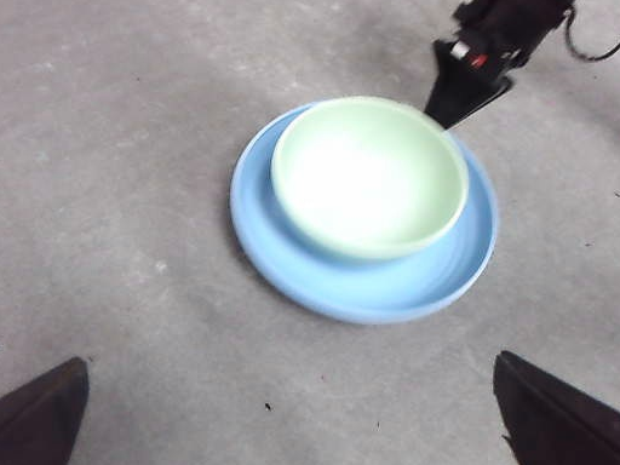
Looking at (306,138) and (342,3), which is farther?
(342,3)

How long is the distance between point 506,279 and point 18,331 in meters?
0.373

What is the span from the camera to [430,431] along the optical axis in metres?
0.371

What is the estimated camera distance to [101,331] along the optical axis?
384 mm

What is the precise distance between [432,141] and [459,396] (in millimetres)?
199

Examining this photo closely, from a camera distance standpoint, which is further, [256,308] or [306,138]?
[306,138]

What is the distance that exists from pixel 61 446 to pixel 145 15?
1.976 ft

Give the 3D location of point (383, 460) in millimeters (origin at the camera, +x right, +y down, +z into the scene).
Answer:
(47, 147, 356)

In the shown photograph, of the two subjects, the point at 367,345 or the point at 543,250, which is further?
the point at 543,250

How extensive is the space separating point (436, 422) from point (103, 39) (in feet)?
1.636

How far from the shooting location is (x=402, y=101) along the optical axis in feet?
1.912

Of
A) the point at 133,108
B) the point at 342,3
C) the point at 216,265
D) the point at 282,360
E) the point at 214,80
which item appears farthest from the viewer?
the point at 342,3

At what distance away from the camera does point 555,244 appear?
488 mm

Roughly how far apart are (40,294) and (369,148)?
0.280 m

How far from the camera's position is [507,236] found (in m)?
0.485

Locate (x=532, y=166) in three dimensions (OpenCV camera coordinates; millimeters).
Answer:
(216, -64, 545)

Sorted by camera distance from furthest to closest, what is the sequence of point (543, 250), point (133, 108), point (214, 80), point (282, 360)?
point (214, 80) → point (133, 108) → point (543, 250) → point (282, 360)

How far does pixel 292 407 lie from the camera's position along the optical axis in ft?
1.209

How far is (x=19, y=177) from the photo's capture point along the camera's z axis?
45.8 centimetres

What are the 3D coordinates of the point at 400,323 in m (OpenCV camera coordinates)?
(0.068, 0.069, 0.418)

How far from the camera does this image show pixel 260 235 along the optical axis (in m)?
0.416

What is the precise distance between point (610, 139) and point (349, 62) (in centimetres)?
28.5

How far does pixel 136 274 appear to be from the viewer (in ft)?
1.363
